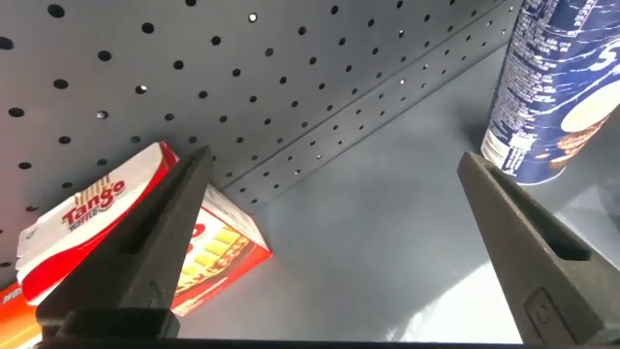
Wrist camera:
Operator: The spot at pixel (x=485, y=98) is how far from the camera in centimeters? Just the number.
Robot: 30.5
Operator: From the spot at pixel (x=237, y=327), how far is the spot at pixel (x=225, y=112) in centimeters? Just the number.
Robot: 16.5
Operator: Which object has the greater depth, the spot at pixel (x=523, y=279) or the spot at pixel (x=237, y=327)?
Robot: spot at pixel (x=237, y=327)
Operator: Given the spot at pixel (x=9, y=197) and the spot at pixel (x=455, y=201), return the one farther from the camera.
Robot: spot at pixel (x=455, y=201)
